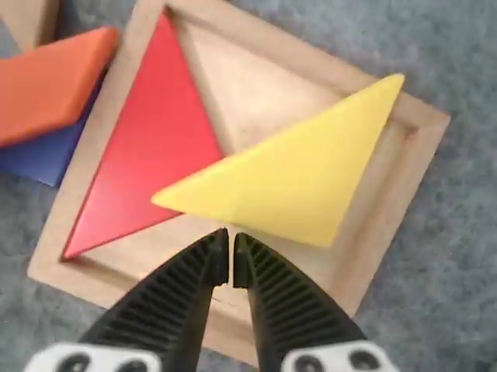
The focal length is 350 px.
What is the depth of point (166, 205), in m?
0.140
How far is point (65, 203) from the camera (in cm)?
13.9
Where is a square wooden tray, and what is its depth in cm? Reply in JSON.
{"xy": [54, 275], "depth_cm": 13.8}
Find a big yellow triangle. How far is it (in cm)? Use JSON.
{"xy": [295, 182], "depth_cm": 14.1}
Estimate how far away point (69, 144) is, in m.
0.135
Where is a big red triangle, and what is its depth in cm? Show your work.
Position in the image: (147, 171)
Endpoints: (113, 134), (199, 169)
Span in pixels = √((199 - 113)² + (169 - 134)²) = 93 px
Physical span ≈ 3.6 cm
Depth = focal length · physical span / span in pixels = 350 · 3.6 / 93 = 13.5 cm
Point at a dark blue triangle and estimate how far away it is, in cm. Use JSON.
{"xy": [39, 160], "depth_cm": 13.5}
